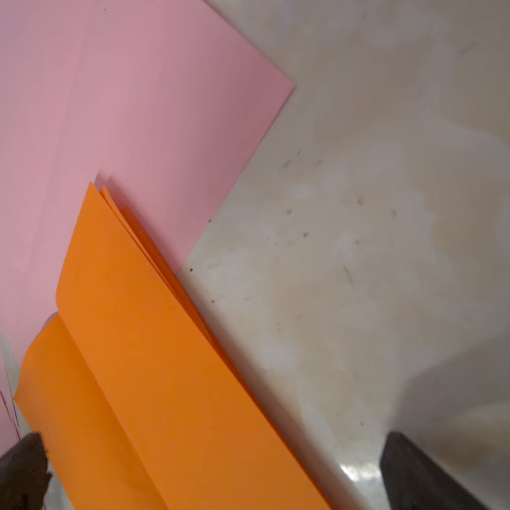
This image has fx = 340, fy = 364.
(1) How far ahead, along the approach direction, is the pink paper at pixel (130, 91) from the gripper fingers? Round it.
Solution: It's 4in.
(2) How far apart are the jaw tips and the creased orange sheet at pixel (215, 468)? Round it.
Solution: The creased orange sheet at pixel (215, 468) is 2in away.
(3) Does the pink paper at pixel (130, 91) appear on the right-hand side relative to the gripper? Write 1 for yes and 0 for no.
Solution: 0
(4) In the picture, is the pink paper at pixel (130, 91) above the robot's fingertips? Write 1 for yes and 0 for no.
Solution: 1.
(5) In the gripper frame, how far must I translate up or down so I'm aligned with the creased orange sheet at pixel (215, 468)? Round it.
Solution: The gripper's vertical error to the creased orange sheet at pixel (215, 468), expressed in its own frame, is 2in down.
